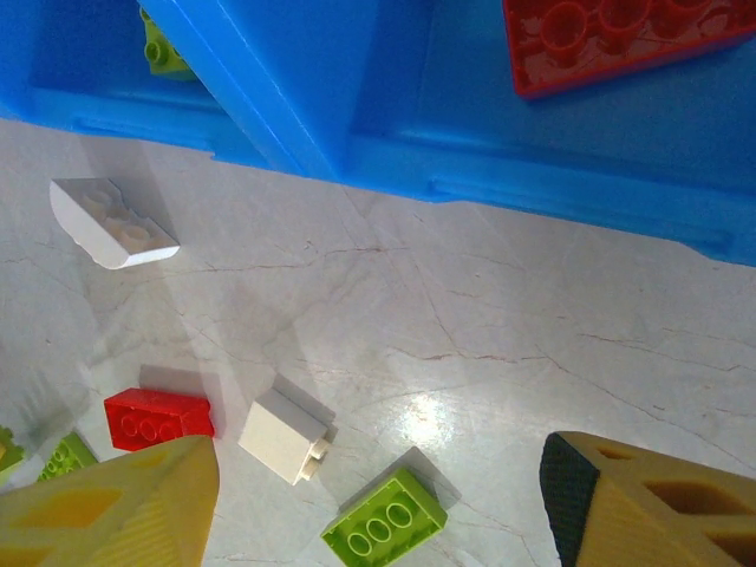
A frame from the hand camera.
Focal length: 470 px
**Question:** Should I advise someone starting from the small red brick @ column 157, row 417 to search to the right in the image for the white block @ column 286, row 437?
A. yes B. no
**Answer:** A

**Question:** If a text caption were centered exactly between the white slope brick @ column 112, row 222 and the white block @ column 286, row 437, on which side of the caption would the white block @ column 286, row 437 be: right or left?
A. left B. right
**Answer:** B

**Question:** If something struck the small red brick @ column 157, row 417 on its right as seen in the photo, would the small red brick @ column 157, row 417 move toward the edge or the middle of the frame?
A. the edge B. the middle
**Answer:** A

